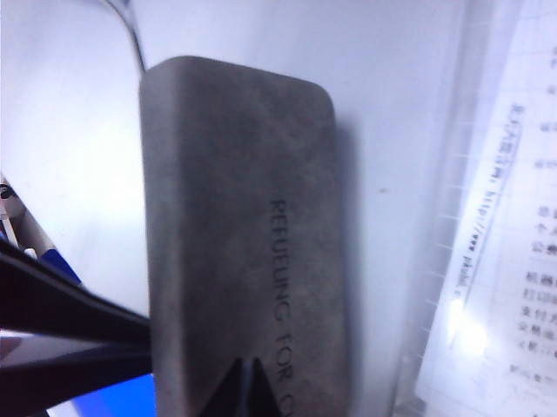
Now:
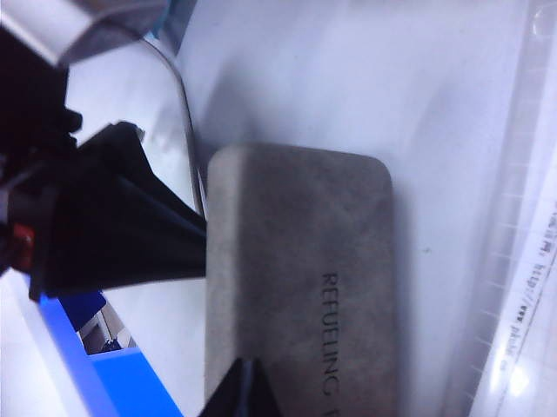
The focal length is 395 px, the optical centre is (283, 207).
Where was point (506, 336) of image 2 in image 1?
[459, 267]
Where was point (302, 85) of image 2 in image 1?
[254, 27]
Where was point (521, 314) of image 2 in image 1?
[473, 244]
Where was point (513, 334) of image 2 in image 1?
[465, 264]
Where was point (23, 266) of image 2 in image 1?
moved
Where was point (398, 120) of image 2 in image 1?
[351, 56]
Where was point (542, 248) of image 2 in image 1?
[493, 175]
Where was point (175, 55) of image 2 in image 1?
[125, 6]
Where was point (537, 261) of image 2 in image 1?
[488, 189]
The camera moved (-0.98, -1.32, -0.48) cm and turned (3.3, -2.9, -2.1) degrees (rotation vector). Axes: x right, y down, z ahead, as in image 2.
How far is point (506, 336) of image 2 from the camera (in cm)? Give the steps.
In image 1: (459, 267)
Lens distortion: small
Without the rotation = (459, 267) rotated by (-3.3, 2.9, 2.1) degrees = (483, 299)
Disparity in y = 299 - 336 = -37 px
Pixels from centre = 299 - 207 = 92 px
Depth = (focal length * move down - pixels from centre * move ahead) / disparity = (395 * (-1.32) - 92 * (-0.48)) / (-37) = (-521.4 - (-44.16)) / (-37) = -477.24 / (-37) = 12.9 cm
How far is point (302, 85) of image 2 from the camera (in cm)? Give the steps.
In image 1: (254, 27)
Lens distortion: small
Without the rotation = (254, 27) rotated by (-3.3, 2.9, 2.1) degrees = (281, 54)
Disparity in y = 54 - 85 = -31 px
Pixels from centre = 54 - 207 = -153 px
Depth = (focal length * move down - pixels from centre * move ahead) / disparity = (395 * (-1.32) - (-153) * (-0.48)) / (-31) = (-521.4 - 73.44) / (-31) = -594.84 / (-31) = 19.2 cm
